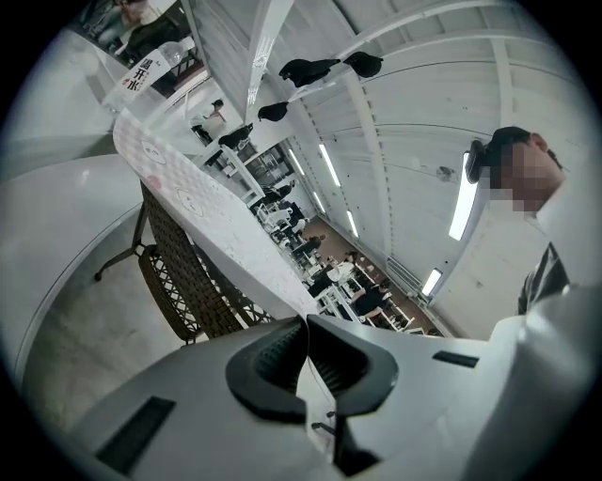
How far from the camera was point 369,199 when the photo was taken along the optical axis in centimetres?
257.1

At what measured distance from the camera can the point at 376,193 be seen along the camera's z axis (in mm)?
2332

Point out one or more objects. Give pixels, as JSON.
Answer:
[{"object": "tablecloth", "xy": [201, 212]}]

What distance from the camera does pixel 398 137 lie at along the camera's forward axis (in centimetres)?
139.5

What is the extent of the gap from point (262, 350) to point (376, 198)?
9.480ft

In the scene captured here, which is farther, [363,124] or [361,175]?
[361,175]

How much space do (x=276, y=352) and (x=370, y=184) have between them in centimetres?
278.2

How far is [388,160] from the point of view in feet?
5.723

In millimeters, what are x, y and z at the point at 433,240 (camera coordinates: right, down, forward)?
(2415, -11, 2058)

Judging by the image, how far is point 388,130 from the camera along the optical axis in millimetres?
1404

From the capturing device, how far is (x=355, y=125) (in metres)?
1.669

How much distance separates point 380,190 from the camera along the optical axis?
7.342 feet

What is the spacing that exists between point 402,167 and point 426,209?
78.3cm

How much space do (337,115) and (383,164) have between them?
1.045 meters

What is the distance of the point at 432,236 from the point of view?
2020mm

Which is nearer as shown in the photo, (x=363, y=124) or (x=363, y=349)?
(x=363, y=349)

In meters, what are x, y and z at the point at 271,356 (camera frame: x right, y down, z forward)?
(-0.018, 0.067, 0.068)
